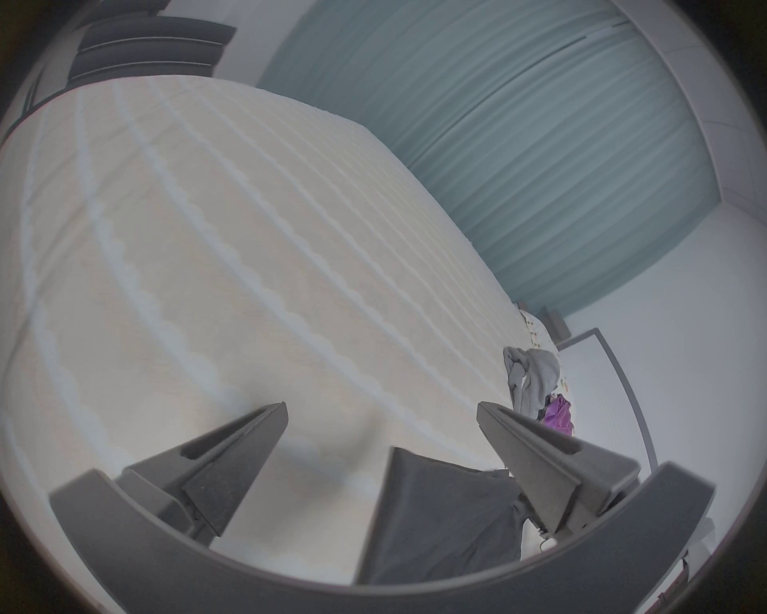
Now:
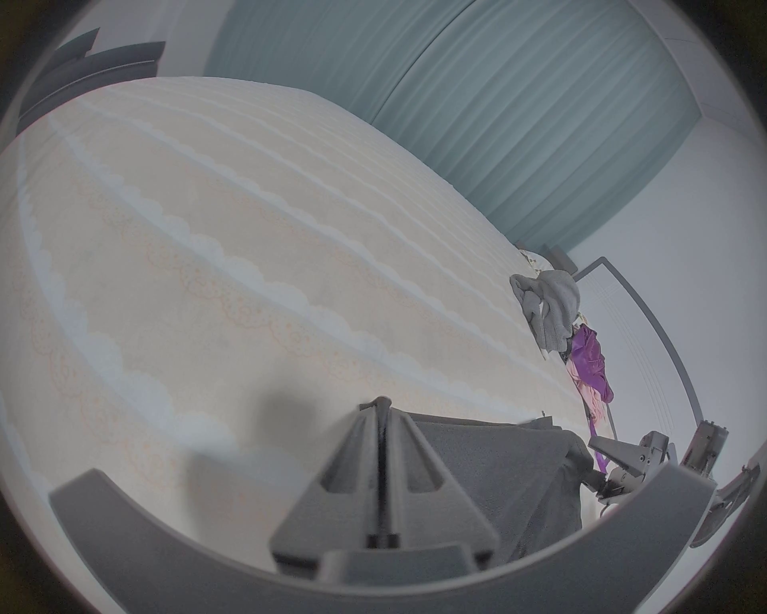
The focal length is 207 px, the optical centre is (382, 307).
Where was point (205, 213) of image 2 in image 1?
[317, 312]
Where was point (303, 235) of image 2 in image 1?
[375, 333]
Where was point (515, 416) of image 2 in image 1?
[483, 465]
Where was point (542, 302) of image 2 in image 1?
[525, 376]
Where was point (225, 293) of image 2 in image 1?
[340, 382]
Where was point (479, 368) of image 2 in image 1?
[465, 429]
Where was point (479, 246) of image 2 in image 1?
[484, 318]
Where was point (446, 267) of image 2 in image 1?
[456, 349]
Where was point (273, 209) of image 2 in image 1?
[357, 308]
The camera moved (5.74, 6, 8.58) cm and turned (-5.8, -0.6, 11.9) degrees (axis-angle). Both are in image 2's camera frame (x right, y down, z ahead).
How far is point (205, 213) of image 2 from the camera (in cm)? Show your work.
Match in image 1: (317, 312)
Lens distortion: too large to triangulate
Estimated depth ~ 10.3 cm
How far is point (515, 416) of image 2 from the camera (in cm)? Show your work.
Match in image 1: (483, 465)
Lens distortion: too large to triangulate
Estimated depth ~ 17.0 cm
